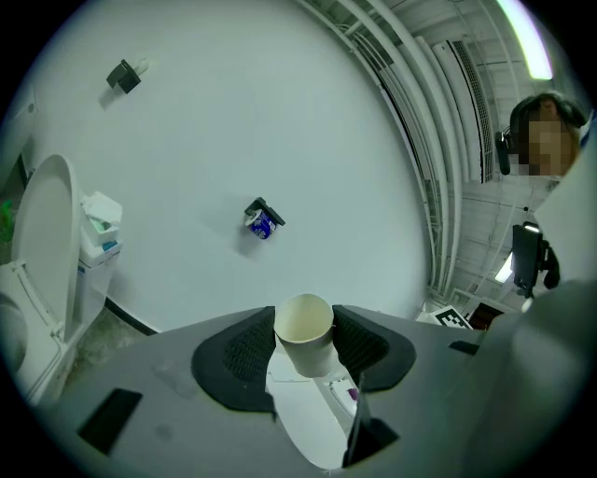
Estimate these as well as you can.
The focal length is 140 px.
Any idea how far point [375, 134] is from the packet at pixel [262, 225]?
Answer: 115.7 centimeters
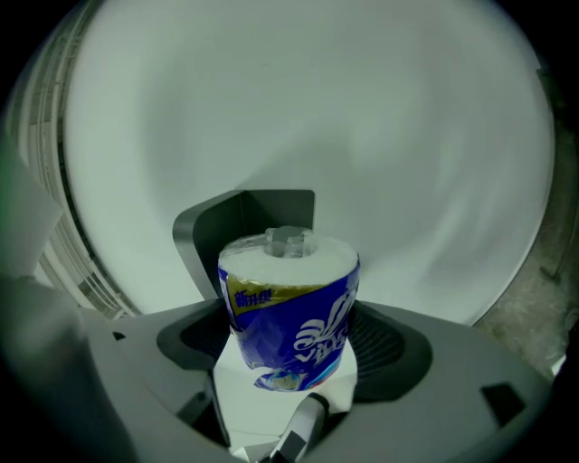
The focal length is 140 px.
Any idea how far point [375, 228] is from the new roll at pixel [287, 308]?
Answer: 14.4 centimeters
